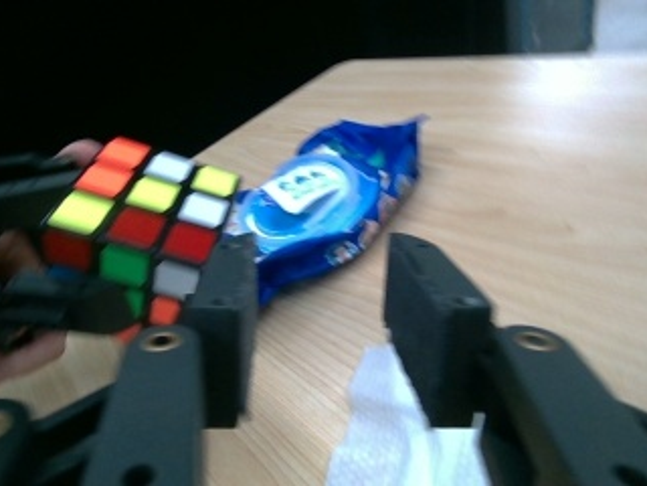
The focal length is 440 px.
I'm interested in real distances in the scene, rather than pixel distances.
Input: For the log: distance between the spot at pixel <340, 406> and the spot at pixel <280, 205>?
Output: 14.8 cm.
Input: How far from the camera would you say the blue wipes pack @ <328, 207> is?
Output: 32.7 cm.
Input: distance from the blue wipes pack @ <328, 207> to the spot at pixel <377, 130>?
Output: 9.5 cm.
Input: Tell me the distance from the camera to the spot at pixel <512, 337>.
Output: 7.0 cm.
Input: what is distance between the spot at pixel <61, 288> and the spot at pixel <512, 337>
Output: 13.8 cm.
